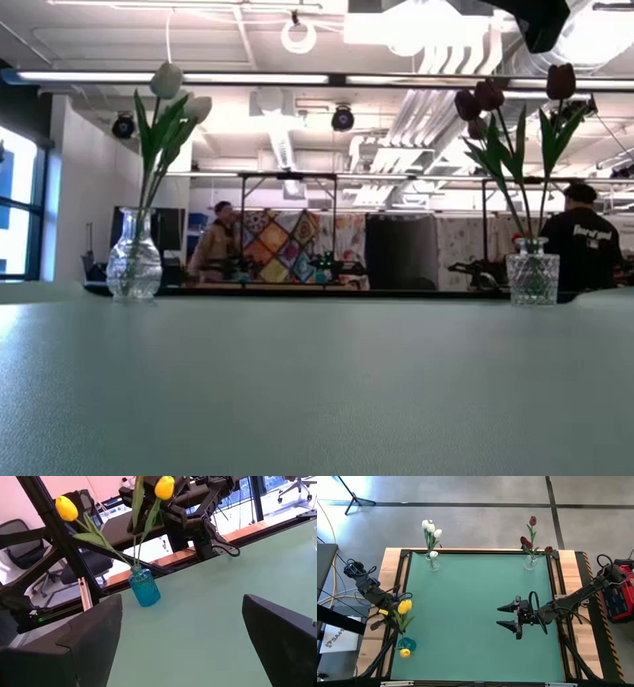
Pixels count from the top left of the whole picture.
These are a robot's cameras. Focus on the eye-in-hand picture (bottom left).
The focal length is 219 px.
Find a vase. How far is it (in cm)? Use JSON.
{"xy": [145, 587], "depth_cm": 56.2}
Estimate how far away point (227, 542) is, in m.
0.678
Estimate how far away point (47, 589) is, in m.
3.269
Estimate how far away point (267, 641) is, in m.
0.086
